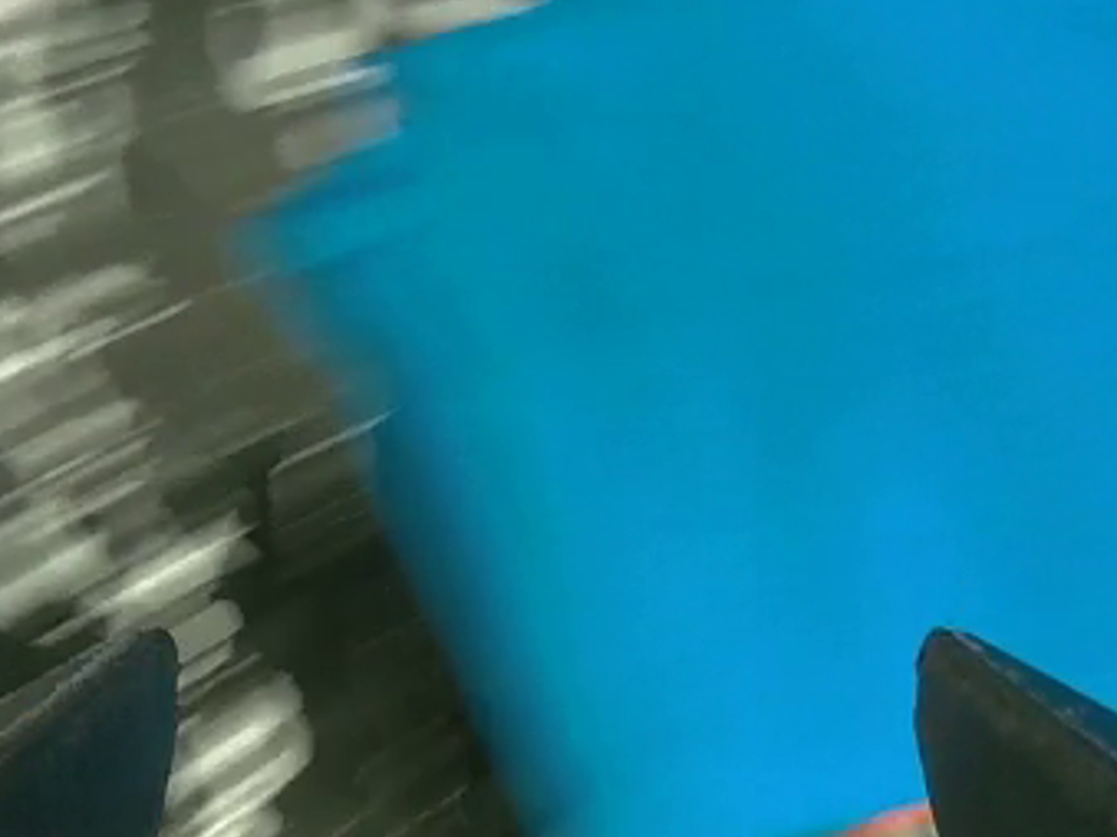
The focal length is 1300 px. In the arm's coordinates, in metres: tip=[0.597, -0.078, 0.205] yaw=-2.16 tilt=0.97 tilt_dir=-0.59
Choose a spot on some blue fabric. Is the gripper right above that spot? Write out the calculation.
Blue fabric: pixel (848, 281)
Spot straight below the gripper: (549, 643)
Error right in the image: about 0.073 m
Error up in the image: about 0.087 m
Image right, in the arm's axes = (cos(yaw), sin(yaw)) = (cos(-2.16), sin(-2.16)) = (-0.556, -0.831)
Image up, in the arm's axes = (-sin(yaw), cos(yaw)) = (0.831, -0.556)
Move = error right * image right + error up * image up = 0.073 * (-0.556, -0.831) + 0.087 * (0.831, -0.556) = (0.032, -0.109) m
Goal = tip + move = (0.597, -0.078) + (0.032, -0.109) = (0.629, -0.187) m
Distance to move = sqrt(0.032^2 + (-0.109)^2) = 0.114 m
Lined up (within 0.02 m)? 0.114 >= 0.02, so no
